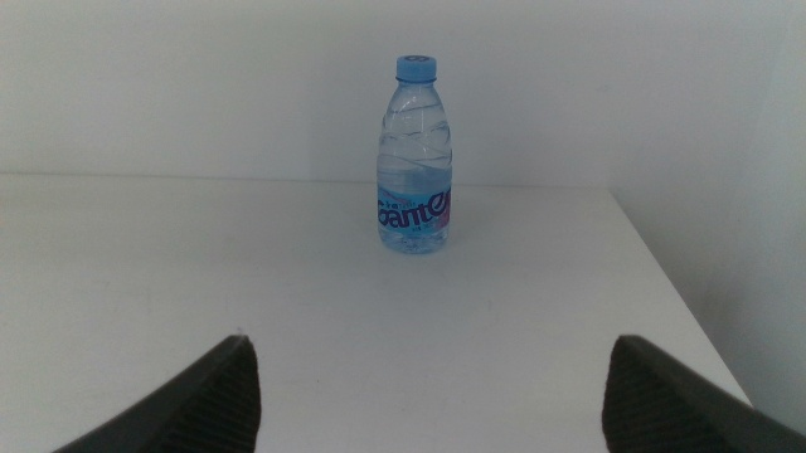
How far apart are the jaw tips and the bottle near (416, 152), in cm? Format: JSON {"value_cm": 36.9}
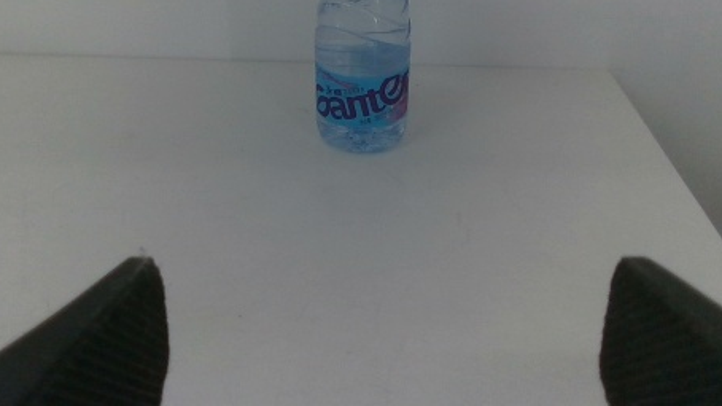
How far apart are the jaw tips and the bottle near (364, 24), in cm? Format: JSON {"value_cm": 36.7}
